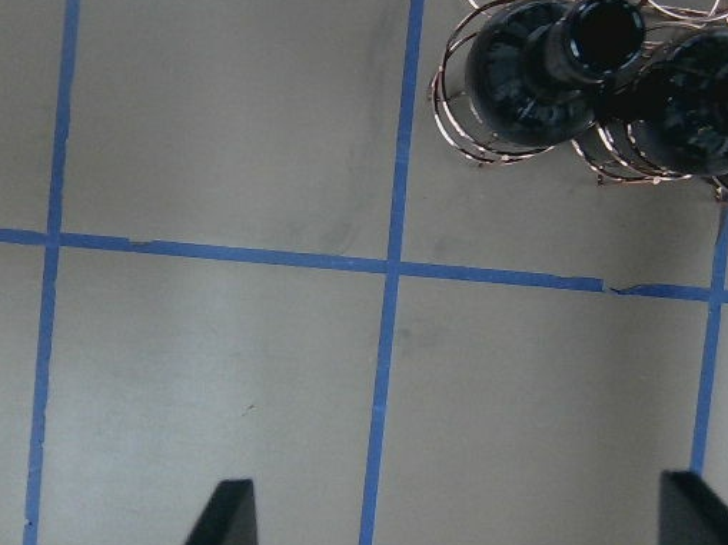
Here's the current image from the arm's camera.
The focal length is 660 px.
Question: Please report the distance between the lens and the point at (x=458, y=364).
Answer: 48.2 centimetres from the camera.

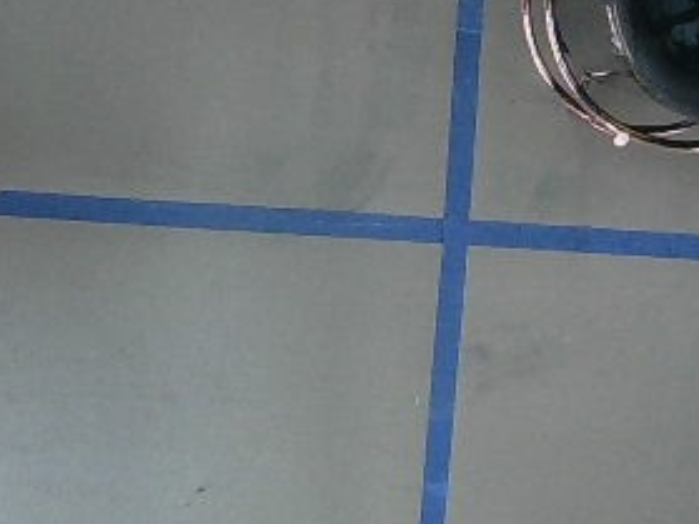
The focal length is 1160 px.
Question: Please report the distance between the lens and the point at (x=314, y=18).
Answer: 43.2 centimetres from the camera.

